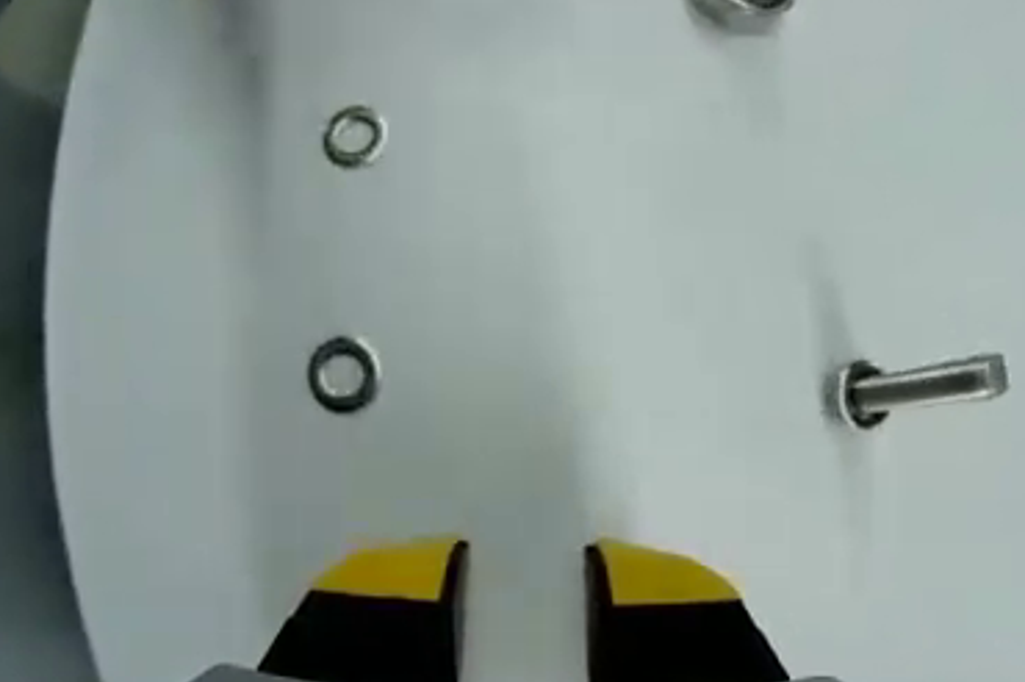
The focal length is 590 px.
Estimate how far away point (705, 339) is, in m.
0.15
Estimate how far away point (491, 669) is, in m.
0.13
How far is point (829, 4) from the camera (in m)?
0.18
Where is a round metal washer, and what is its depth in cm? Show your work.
Position in the image: (333, 353)
Endpoints: (343, 336), (343, 411)
Size in pixels = 411 − 336 = 75 px
Actual size ≈ 1.9 cm
Distance = focal length × actual size ÷ size in pixels = 590 × 1.9 ÷ 75 = 14.9 cm
